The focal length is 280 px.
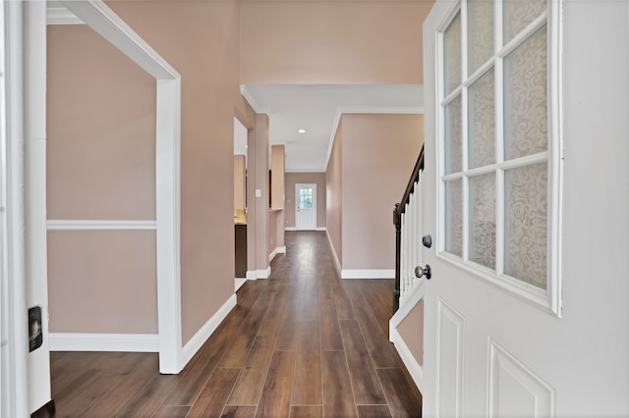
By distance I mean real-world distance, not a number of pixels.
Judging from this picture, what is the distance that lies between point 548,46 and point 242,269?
4.10 metres

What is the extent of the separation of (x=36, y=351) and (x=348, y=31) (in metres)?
3.69

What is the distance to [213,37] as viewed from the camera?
8.13ft

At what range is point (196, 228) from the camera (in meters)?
2.14

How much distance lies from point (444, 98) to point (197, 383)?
206 centimetres

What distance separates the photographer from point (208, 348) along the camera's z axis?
7.04ft

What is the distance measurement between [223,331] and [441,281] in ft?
6.84

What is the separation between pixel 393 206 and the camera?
4105mm

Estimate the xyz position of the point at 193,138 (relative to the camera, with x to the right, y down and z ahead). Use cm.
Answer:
(-91, -53, 208)

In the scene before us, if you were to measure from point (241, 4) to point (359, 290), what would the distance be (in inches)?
146

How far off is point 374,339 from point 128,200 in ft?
7.30

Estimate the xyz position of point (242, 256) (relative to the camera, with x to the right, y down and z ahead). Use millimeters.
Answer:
(-1082, 714, 4148)

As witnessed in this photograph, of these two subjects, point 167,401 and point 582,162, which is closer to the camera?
point 582,162

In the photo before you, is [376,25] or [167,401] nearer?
[167,401]

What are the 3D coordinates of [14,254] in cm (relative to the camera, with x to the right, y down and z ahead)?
(-59, 9, 54)

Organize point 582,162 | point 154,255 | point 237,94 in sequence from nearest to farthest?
1. point 582,162
2. point 154,255
3. point 237,94

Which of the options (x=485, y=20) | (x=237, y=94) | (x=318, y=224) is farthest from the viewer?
(x=318, y=224)

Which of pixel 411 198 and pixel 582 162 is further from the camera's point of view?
pixel 411 198

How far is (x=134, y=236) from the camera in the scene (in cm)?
209

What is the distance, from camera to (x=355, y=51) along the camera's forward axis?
10.6 ft

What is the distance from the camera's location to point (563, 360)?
1.68 feet

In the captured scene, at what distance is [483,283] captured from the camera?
76 cm

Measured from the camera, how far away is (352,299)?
3227 millimetres
